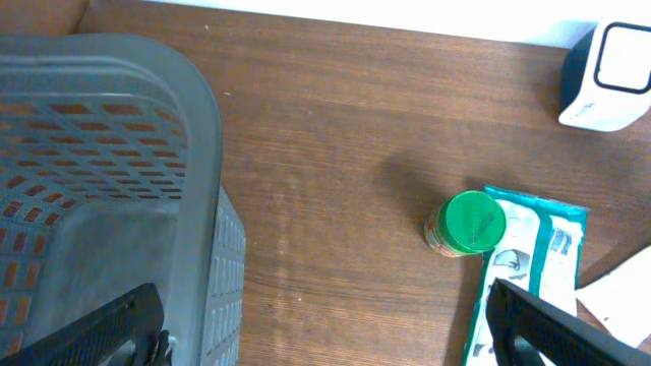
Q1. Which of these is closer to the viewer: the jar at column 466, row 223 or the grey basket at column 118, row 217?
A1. The jar.

